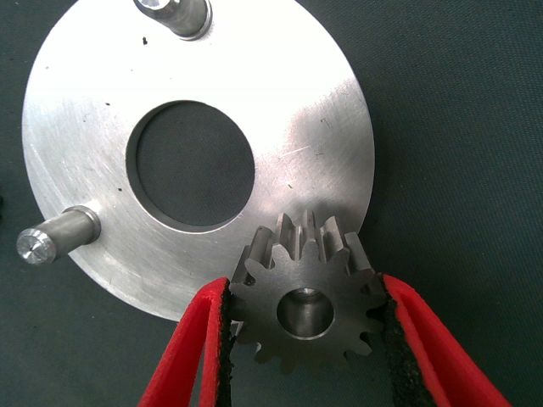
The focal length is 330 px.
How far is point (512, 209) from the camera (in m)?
0.123
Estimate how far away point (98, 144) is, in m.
0.127
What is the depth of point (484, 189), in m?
0.123
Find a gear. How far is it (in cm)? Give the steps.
Position in the image: (306, 286)
Edge pixels: (234, 301), (380, 279)
Size in the image = √((380 − 234)² + (301 − 279)²) = 148 px
True size ≈ 3.9 cm
Depth = focal length × true size ÷ size in the image = 330 × 3.9 ÷ 148 = 8.7 cm
